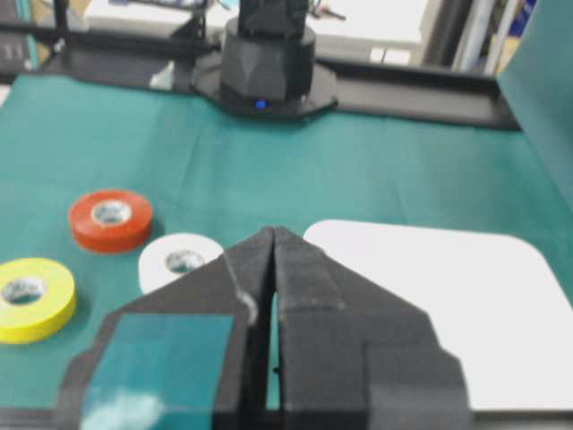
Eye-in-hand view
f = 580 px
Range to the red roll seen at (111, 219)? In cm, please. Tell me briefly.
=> It's 55.3cm away.
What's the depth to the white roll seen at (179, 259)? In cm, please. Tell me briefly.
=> The depth is 51.6cm.
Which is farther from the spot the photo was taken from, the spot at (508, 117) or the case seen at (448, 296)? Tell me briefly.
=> the spot at (508, 117)
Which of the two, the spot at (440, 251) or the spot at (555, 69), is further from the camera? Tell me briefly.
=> The spot at (555, 69) sits farther back.
